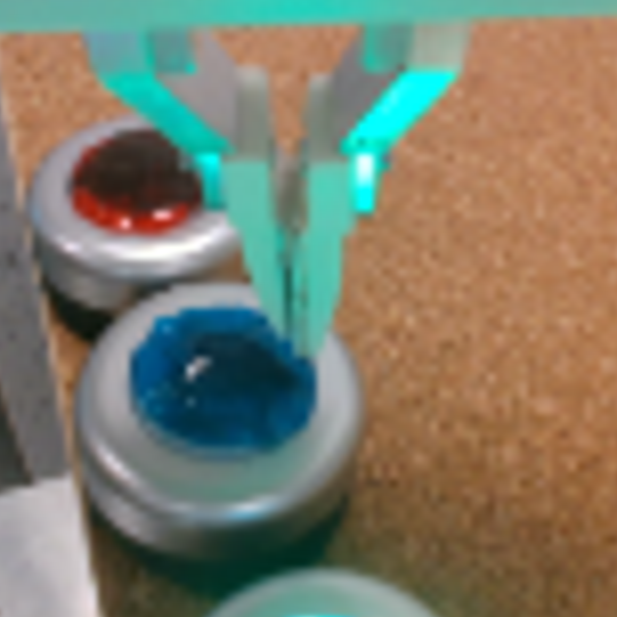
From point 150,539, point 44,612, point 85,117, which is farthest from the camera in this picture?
point 44,612

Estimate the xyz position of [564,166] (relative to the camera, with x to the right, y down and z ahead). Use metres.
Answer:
(0.095, -0.053, 0.317)

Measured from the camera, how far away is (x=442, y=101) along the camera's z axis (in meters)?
0.336

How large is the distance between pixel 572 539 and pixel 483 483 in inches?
1.02

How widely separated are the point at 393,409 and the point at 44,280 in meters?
0.111

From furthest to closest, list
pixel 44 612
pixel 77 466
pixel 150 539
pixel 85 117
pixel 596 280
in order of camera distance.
pixel 44 612, pixel 85 117, pixel 596 280, pixel 77 466, pixel 150 539

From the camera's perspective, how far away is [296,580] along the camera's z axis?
173 mm

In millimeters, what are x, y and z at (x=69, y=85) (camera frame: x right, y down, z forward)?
(-93, -87, 337)

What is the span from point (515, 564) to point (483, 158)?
0.526 feet

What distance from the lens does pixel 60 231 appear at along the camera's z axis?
0.760 ft

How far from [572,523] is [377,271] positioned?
9.9 centimetres

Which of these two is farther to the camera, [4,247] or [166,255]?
[4,247]

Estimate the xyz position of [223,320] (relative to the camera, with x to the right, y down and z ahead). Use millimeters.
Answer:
(-20, 3, 205)

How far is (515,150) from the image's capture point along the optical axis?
322mm

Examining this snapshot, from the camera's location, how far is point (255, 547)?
0.190 meters

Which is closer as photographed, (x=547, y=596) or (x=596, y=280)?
(x=547, y=596)

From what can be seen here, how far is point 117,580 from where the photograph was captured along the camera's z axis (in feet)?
0.670

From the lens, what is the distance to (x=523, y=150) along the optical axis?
1.058 feet

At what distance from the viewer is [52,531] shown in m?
0.677

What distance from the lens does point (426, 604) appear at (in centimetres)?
20.5

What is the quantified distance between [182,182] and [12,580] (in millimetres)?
510

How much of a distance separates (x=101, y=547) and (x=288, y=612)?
63 millimetres

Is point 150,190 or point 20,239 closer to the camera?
point 150,190
